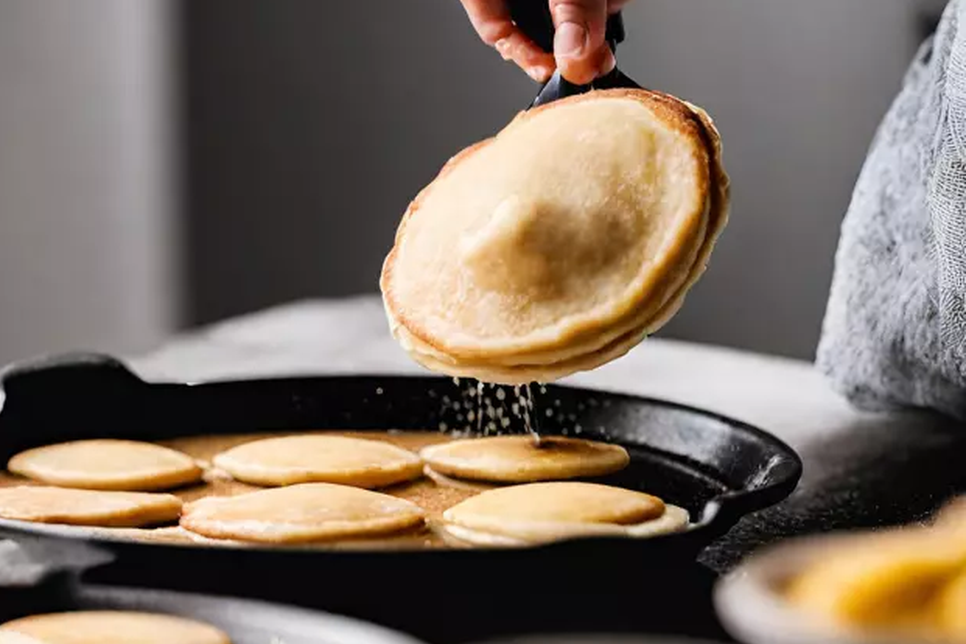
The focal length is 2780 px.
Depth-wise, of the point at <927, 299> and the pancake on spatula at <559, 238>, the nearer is the pancake on spatula at <559, 238>.
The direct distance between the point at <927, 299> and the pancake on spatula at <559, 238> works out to 23 cm.
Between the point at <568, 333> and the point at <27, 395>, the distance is 24 cm.
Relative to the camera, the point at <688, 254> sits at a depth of 98 cm.
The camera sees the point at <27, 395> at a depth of 111 cm.
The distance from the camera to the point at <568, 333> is 98 cm.
